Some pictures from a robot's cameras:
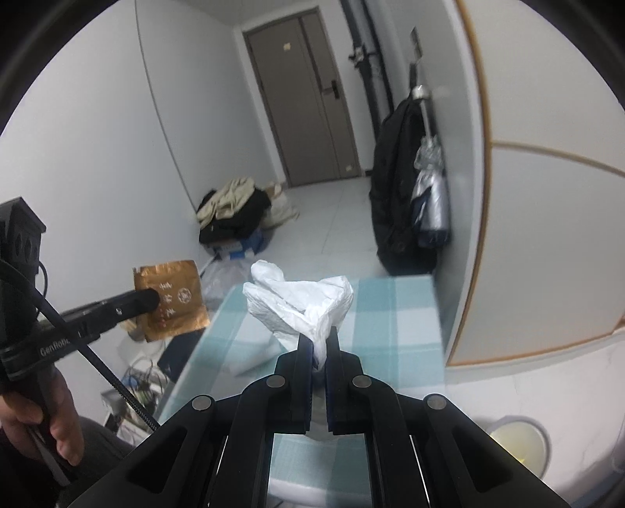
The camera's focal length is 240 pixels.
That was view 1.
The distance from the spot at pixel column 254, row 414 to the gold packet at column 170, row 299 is 5.5 inches.
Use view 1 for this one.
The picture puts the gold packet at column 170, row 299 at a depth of 6.5 inches.
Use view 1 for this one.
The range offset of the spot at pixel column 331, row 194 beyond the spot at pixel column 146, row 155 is 45.2 inches.
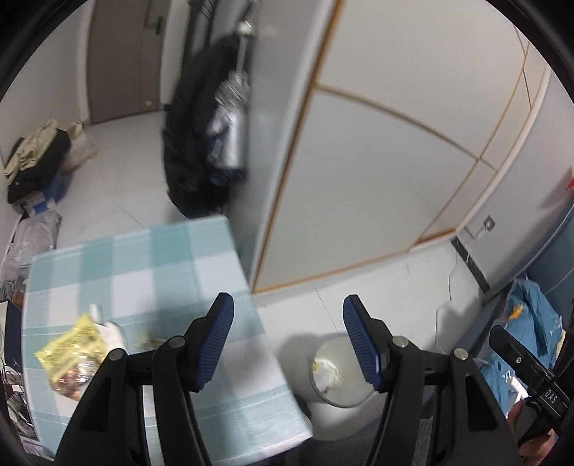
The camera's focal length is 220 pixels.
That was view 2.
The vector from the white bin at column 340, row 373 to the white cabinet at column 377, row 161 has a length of 24.5 inches.
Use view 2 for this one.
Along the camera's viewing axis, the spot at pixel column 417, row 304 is 36.2 inches out.
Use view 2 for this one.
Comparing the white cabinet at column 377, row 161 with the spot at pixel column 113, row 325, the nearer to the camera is the spot at pixel column 113, row 325.
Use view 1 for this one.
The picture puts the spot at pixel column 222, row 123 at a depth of 63.7 inches.
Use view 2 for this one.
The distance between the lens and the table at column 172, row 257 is 12.3 inches.
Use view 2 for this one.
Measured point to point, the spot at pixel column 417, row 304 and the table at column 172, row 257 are 41.4 inches apart.
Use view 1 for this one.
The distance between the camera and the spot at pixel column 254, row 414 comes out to 2.5 inches.
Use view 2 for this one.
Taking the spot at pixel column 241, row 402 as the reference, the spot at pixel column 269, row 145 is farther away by 4.3 inches.
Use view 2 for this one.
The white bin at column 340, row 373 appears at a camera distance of 24.1 inches.
